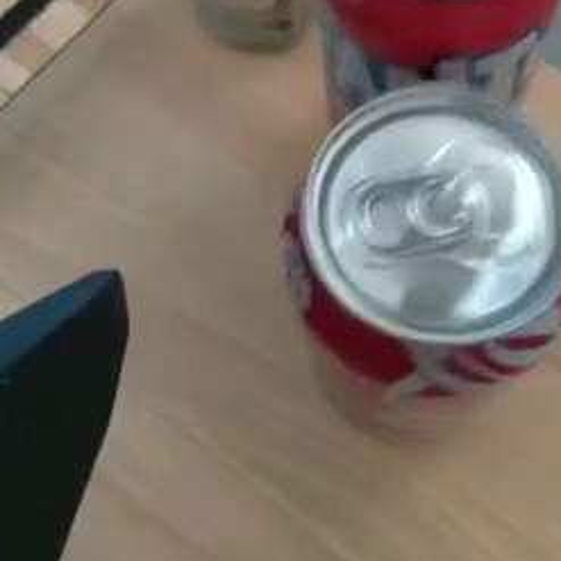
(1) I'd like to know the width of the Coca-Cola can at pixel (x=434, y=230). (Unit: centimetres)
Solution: 6.5 cm.
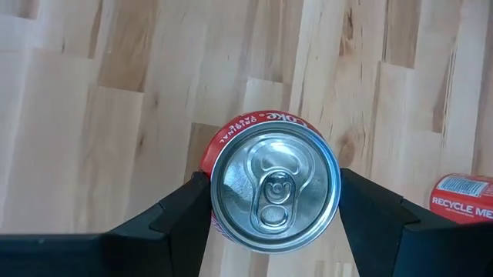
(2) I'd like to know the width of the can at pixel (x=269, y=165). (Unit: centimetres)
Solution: 5.3 cm.
